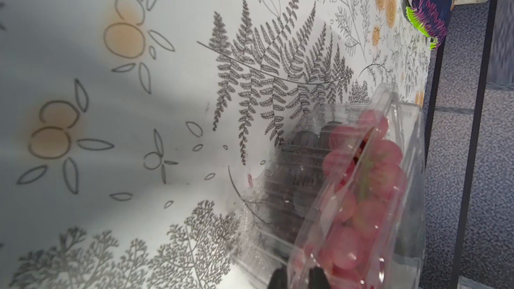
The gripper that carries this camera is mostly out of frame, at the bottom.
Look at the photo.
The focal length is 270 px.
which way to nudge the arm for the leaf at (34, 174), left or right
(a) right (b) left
b
